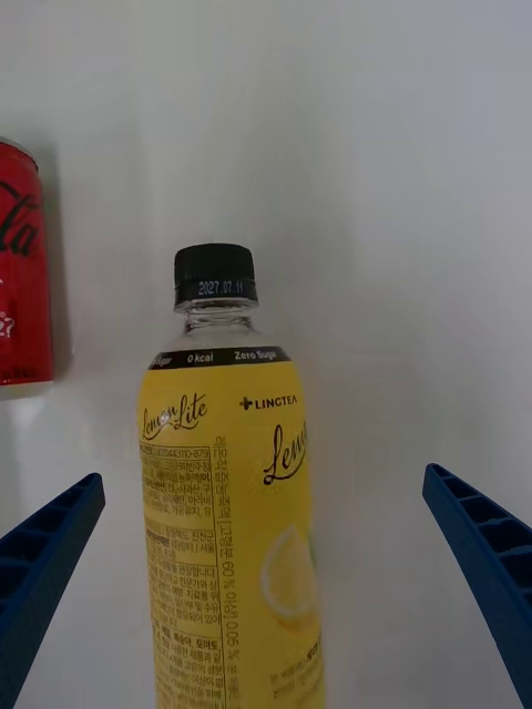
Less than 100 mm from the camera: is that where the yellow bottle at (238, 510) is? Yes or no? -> No
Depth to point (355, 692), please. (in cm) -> 19.6 cm
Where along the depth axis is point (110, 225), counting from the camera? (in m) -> 0.208 m
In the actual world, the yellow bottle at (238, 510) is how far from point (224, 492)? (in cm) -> 0.7 cm
